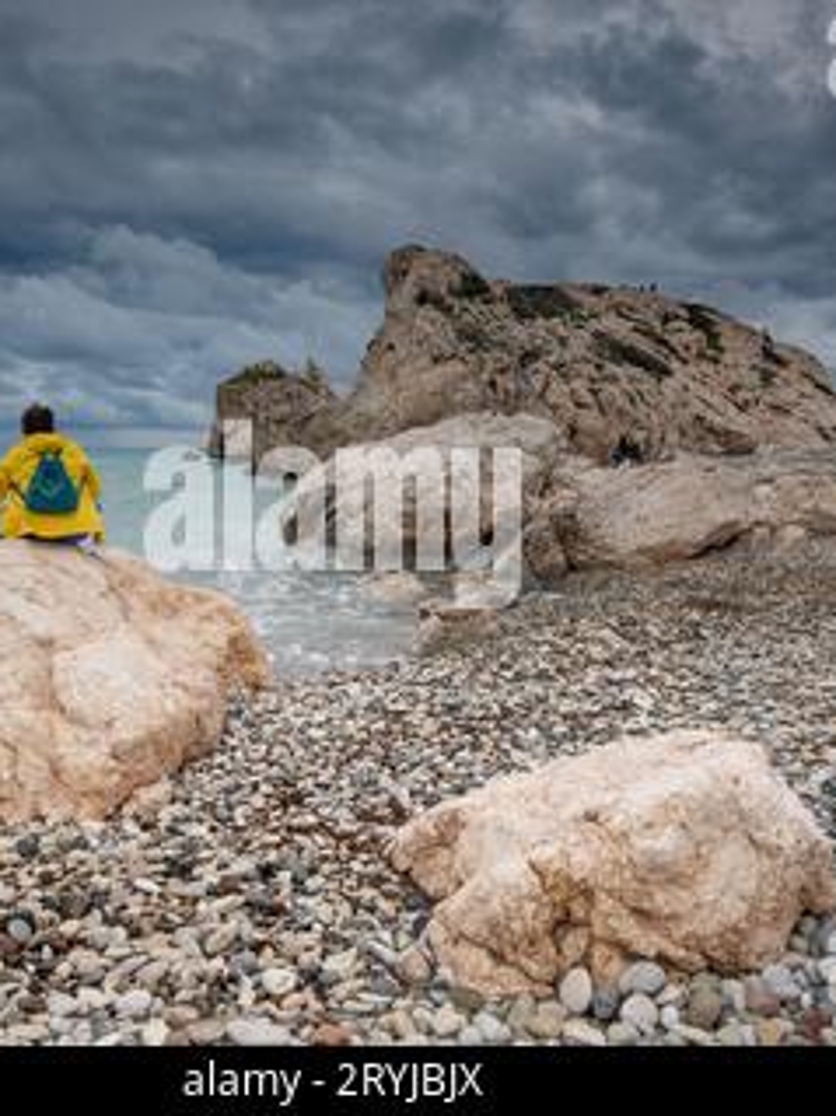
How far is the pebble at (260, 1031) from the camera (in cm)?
489.5
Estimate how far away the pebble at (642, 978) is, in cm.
501.2
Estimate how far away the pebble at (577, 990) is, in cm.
503.7
